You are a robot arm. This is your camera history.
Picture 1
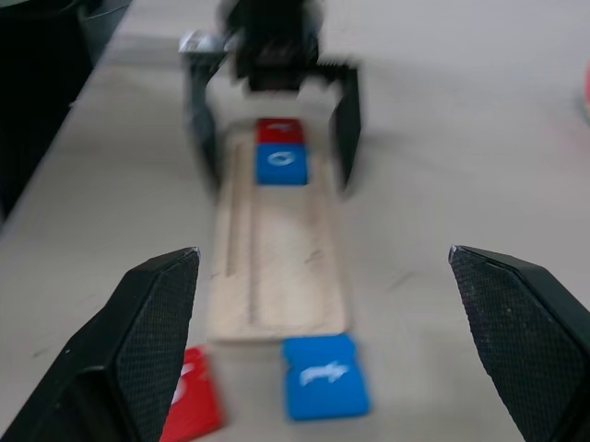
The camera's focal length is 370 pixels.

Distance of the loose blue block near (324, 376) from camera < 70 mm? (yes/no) No
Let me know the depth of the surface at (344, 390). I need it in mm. 132
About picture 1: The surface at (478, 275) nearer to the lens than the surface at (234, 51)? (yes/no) Yes
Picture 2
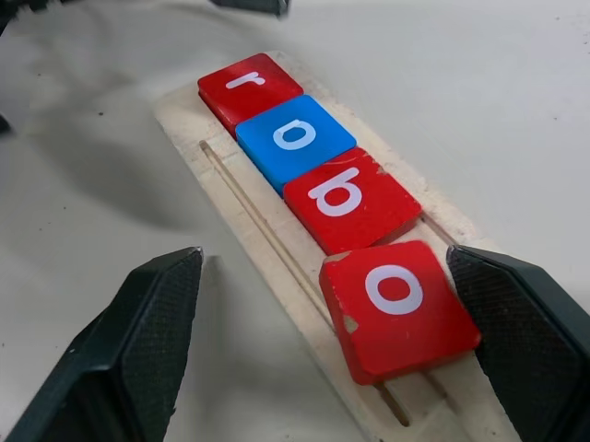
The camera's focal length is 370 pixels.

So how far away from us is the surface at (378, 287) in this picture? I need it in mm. 89
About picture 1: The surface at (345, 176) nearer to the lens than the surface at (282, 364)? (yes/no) No
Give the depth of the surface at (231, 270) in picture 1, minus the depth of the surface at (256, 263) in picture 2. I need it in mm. 68
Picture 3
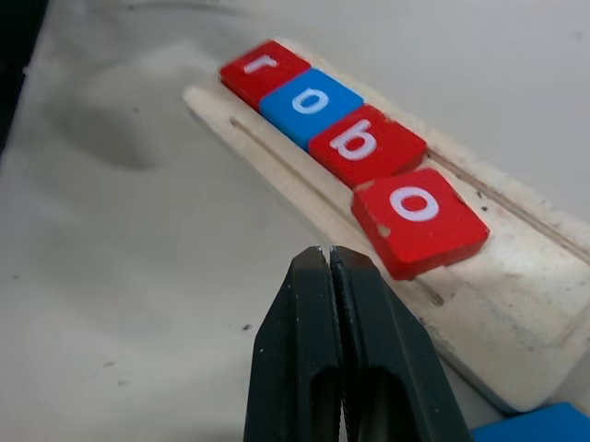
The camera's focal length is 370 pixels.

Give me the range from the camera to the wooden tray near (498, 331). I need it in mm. 96
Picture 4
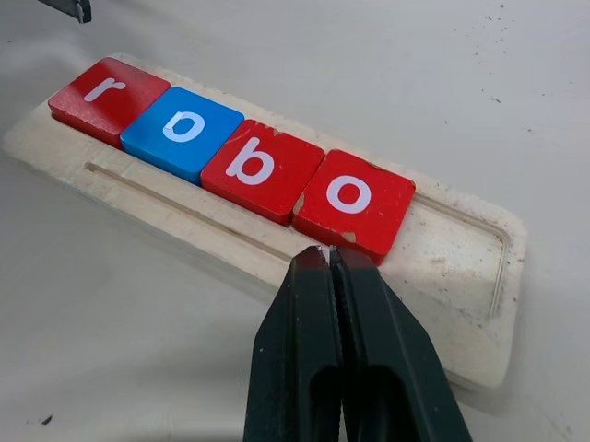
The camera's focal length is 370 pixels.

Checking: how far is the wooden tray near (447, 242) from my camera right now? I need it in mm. 114
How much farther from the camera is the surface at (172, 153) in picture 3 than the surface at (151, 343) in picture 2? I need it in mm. 84
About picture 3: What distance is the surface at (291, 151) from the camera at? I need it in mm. 137
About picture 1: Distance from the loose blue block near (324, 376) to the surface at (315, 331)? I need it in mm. 24
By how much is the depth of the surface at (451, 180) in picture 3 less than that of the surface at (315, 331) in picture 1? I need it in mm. 32
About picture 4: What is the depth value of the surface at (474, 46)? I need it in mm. 175
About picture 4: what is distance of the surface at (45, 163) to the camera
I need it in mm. 118
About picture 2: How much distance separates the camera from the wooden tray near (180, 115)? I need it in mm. 141
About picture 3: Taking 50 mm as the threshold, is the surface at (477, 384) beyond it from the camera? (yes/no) Yes
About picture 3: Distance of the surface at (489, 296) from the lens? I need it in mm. 101
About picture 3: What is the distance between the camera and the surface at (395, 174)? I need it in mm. 121
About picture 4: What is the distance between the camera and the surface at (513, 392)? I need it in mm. 93
